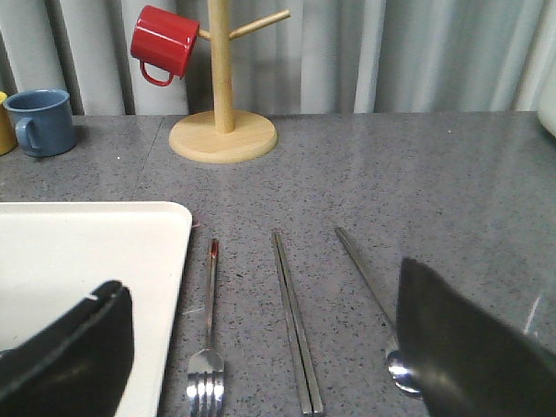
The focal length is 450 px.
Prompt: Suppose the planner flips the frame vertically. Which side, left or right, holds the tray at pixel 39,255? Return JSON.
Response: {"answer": "left"}

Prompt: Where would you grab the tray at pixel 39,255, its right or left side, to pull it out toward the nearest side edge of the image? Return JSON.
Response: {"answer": "left"}

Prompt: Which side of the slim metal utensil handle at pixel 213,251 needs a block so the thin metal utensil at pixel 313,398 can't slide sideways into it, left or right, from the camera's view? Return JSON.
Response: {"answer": "right"}

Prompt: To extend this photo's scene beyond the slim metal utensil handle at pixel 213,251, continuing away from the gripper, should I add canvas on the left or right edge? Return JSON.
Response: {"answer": "left"}

